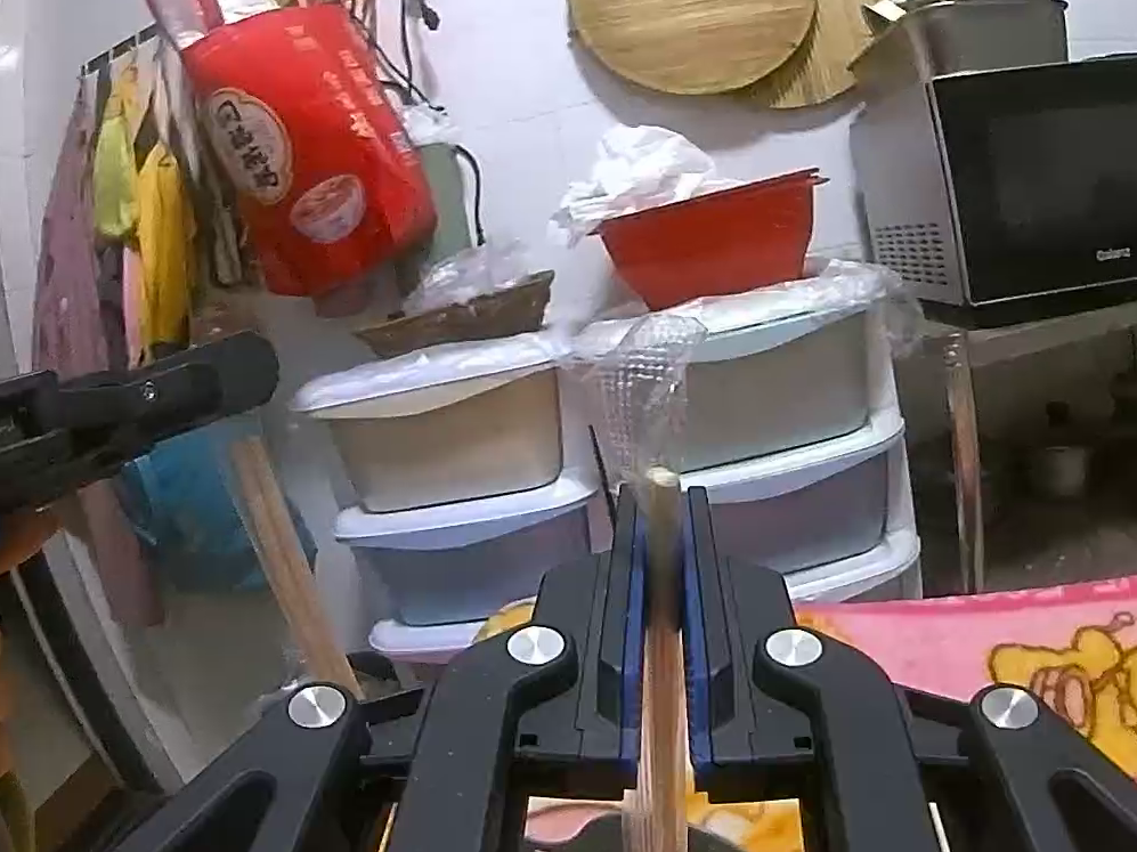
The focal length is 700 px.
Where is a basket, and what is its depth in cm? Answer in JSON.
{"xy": [511, 309], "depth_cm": 81.1}
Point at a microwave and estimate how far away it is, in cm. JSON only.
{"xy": [1038, 191], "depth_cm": 68.3}
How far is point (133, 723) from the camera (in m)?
1.06
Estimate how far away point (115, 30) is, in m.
1.01
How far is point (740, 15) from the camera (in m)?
0.99
